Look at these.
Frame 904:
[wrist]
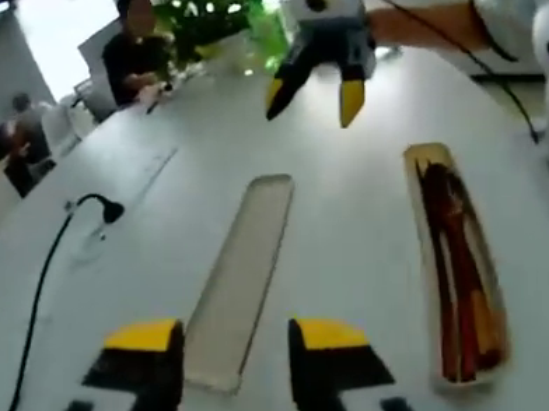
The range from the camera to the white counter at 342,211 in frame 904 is 28.0 centimetres.
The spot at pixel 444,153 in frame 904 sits 26.2 centimetres from the camera.
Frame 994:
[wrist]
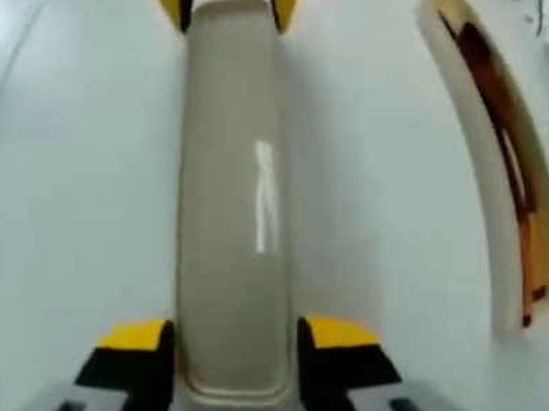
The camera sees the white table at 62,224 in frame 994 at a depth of 13.7 centimetres.
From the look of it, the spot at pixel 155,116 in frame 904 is 78.5 centimetres from the camera.
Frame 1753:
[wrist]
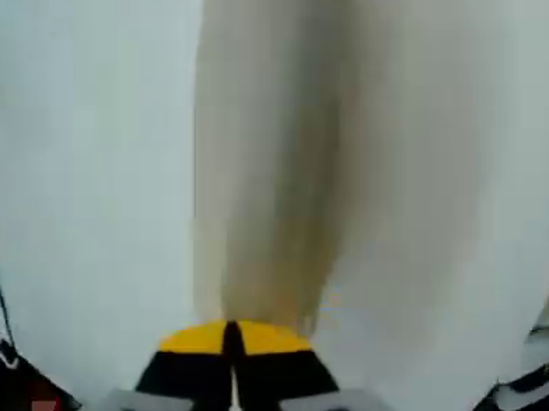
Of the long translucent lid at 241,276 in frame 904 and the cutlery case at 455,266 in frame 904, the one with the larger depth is the long translucent lid.
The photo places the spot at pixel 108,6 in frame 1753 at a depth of 12.1 centimetres.
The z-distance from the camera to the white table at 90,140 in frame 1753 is 14.8 centimetres.
